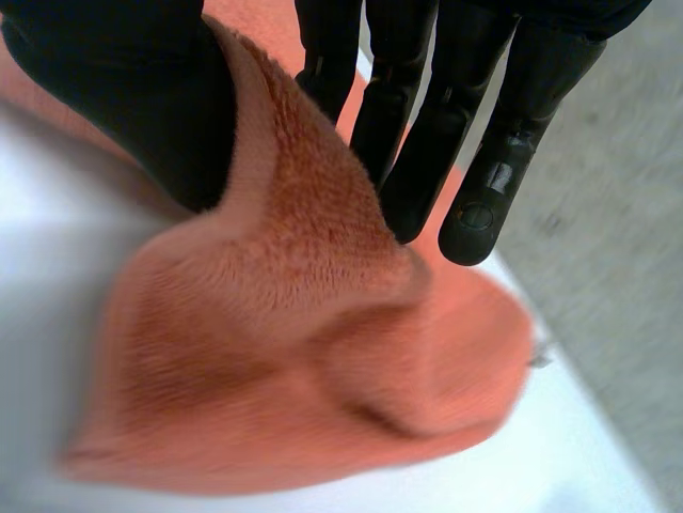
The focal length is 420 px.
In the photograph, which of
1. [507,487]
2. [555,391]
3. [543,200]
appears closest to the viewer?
[507,487]

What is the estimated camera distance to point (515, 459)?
27.2 cm

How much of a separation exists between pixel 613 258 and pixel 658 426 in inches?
7.34

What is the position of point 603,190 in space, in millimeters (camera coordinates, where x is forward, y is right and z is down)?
(458, 292, -68)

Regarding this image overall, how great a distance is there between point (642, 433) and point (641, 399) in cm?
3.8

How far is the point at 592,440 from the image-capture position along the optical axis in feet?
1.323

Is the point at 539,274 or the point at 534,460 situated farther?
the point at 539,274

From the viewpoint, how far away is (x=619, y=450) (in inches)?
17.67

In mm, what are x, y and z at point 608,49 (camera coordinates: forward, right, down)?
(445, 290, -217)

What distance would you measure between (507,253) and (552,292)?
68 mm

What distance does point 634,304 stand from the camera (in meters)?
0.451

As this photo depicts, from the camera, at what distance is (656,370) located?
1.457ft

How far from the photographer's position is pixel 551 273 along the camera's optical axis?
1.624ft

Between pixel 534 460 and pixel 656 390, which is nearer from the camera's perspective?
pixel 534 460

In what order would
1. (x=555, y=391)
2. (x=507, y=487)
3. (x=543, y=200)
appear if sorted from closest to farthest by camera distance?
(x=507, y=487) → (x=555, y=391) → (x=543, y=200)

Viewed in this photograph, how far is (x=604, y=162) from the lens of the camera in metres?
0.455

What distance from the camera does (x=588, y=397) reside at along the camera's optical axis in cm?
47.7

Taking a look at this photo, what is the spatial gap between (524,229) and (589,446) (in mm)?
241

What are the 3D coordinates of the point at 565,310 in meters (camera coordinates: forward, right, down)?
(0.490, 0.266, 0.067)

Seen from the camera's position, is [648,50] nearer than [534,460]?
No

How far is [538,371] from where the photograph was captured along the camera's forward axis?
39.8cm

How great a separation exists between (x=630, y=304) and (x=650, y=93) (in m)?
0.221

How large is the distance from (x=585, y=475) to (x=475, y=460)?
174mm
